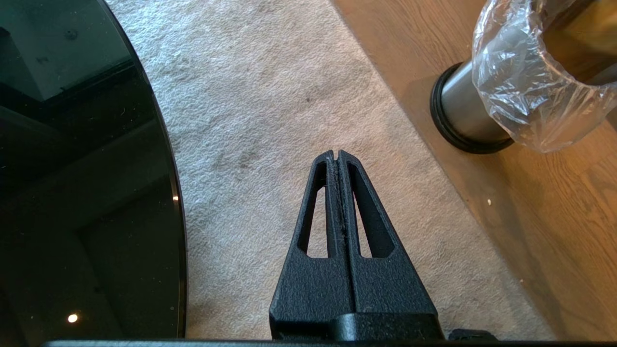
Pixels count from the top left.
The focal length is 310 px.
> How far away does the spot at [570, 286] sit from the point where this was shot?
27.3 inches
> i need the depth for the spot at [476, 302]
26.5 inches
> For this image, determine the depth of the spot at [252, 20].
30.8 inches
> Could you estimate how far the spot at [529, 264] is from the camera?
27.5 inches
> what is distance of the spot at [462, 283] to the camera
26.8 inches
> how far between the spot at [462, 283] and the spot at [570, 286]
9.7 inches
